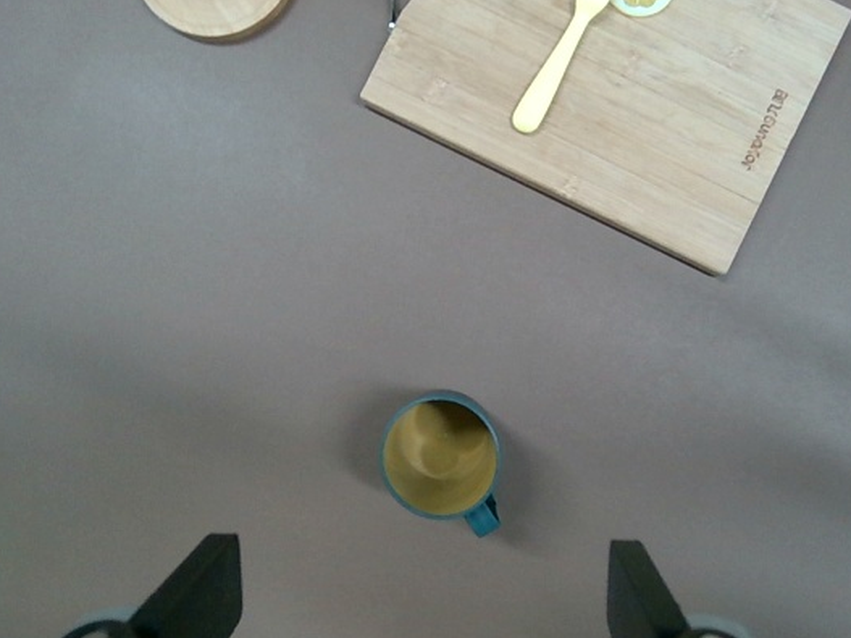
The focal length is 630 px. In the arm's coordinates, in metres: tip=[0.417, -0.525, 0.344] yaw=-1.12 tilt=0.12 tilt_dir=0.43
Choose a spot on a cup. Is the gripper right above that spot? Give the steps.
Cup: pixel (440, 443)
Where the gripper would land: (453, 426)
Gap right in the image ≈ -0.011 m
Gap up in the image ≈ -0.014 m
Image right, in the arm's axes = (cos(yaw), sin(yaw)) = (cos(-1.12), sin(-1.12)) = (0.436, -0.900)
Image up, in the arm's axes = (-sin(yaw), cos(yaw)) = (0.900, 0.436)
Move = gap right · image right + gap up · image up = -0.011 · (0.436, -0.900) + (-0.014) · (0.900, 0.436) = (-0.017, 0.004) m
New position = tip + move = (0.417, -0.525) + (-0.017, 0.004) = (0.400, -0.521) m
Length of the move = √((-0.017)² + 0.004²) = 0.017 m
Lined up (within 0.02 m)? 0.017 < 0.02, so yes
